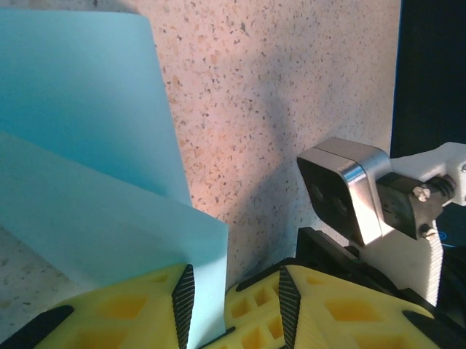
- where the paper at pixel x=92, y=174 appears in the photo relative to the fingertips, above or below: above
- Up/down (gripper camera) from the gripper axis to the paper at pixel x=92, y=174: up
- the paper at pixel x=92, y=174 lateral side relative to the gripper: left
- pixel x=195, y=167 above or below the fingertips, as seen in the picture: above
